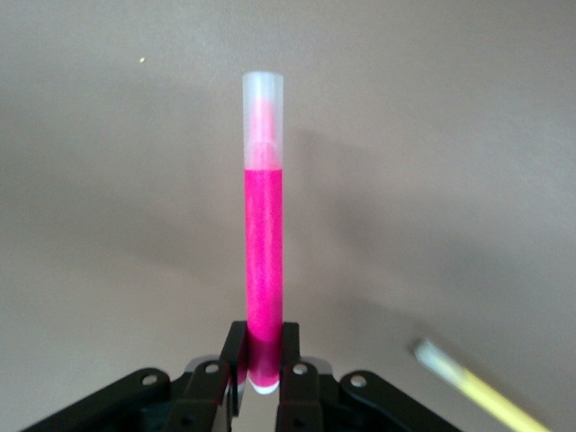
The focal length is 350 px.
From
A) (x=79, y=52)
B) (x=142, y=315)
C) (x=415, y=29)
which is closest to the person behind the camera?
(x=415, y=29)

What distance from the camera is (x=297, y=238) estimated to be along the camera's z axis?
0.823 feet

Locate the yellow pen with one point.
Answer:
(481, 392)

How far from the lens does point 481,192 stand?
0.761ft

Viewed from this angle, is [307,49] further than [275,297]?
Yes

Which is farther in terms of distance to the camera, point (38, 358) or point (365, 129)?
point (38, 358)

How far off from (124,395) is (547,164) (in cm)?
26.3

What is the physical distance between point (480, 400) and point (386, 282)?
120 mm

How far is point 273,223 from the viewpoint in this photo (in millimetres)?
134

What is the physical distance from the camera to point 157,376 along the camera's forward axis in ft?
0.368

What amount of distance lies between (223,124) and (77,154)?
11.1 centimetres

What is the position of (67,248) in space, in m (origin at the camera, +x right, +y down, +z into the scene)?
(-0.174, 0.025, 0.270)

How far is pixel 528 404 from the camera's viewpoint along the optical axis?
26.7 cm

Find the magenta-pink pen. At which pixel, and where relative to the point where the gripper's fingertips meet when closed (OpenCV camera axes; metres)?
(264,226), offset (0.001, -0.056, -0.030)

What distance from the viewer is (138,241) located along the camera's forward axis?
263 mm

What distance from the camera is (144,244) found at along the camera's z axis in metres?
0.263

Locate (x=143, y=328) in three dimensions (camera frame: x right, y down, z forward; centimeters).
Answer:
(-11.9, 9.1, 28.1)

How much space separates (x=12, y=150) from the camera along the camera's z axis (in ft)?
0.833

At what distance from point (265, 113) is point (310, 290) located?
0.164 m
